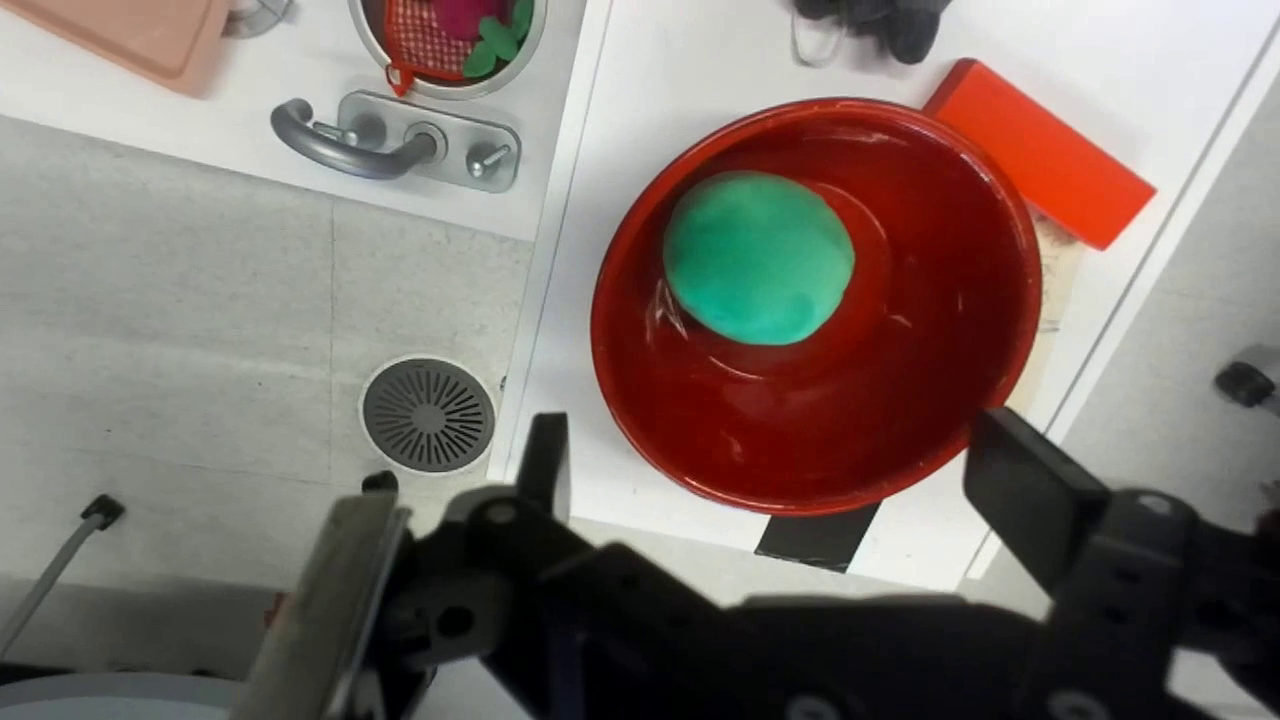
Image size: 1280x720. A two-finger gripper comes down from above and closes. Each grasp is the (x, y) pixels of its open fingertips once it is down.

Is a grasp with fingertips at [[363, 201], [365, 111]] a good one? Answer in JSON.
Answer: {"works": true}

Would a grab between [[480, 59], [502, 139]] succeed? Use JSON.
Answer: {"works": false, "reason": "finger_hits_object"}

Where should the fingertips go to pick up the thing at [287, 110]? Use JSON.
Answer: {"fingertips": [[315, 98], [354, 188]]}

